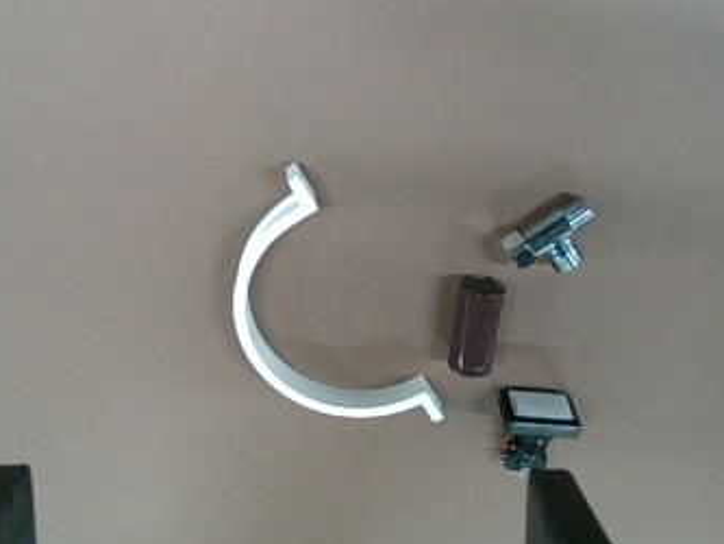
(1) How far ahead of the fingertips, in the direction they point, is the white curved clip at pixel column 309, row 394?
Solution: Approximately 39.1 cm
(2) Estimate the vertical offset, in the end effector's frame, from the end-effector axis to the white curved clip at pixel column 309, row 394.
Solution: Down 10.3 cm
